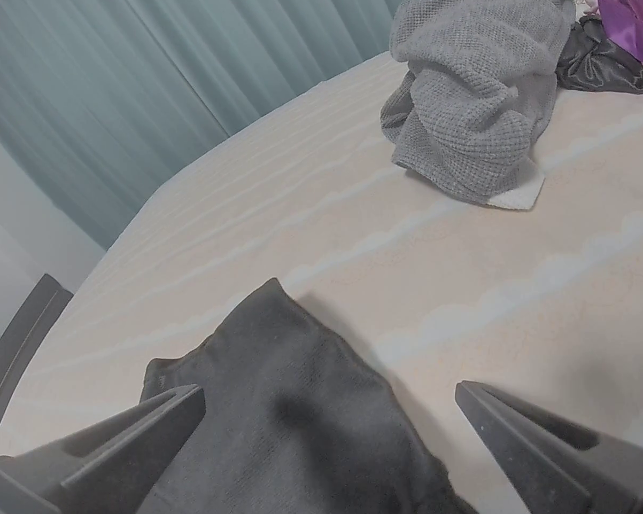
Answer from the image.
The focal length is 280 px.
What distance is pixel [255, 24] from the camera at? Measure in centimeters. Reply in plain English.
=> Pixel [255, 24] lies at roughly 99.9 centimeters from the camera.
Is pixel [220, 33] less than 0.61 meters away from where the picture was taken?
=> No.
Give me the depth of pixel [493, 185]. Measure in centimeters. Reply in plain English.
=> Pixel [493, 185] lies at roughly 13.5 centimeters from the camera.
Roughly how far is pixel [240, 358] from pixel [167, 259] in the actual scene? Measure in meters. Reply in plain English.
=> As the crow flies, pixel [240, 358] to pixel [167, 259] is 0.310 meters.
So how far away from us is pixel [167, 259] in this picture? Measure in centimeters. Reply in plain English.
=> The estimated depth of pixel [167, 259] from the camera is 37.7 centimeters.
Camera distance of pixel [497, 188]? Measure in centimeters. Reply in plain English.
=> From the viewpoint of this photo, pixel [497, 188] is 13.7 centimeters away.
